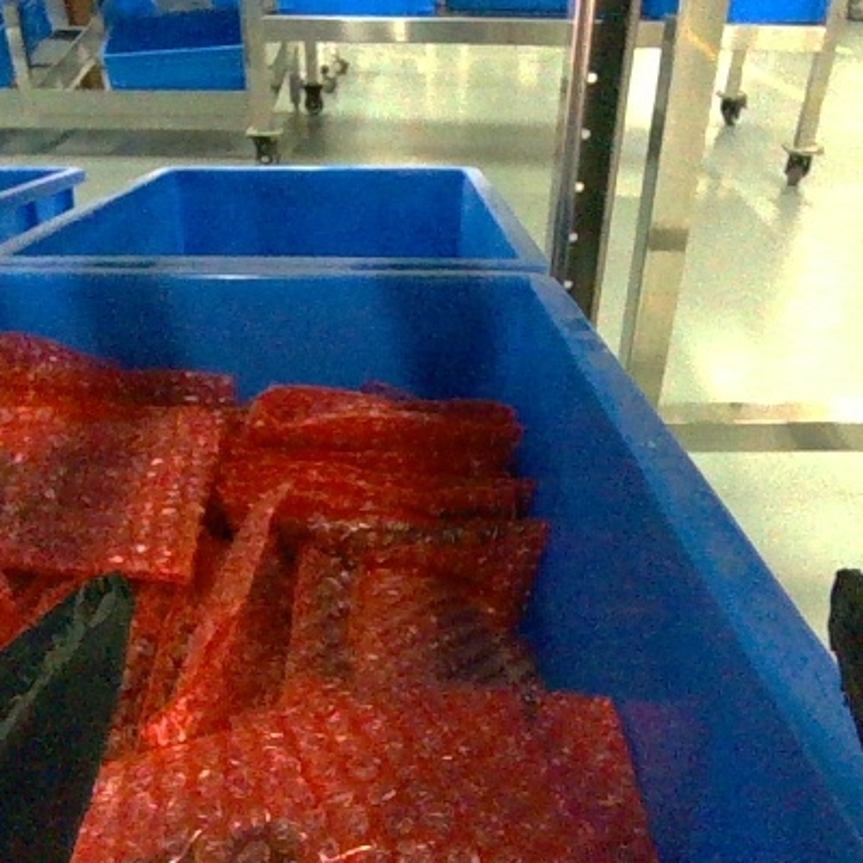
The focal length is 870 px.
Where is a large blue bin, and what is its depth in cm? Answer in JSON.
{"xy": [206, 221], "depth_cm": 95.9}
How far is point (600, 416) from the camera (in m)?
0.315
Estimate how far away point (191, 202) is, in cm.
94.7
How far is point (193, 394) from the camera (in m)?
0.465
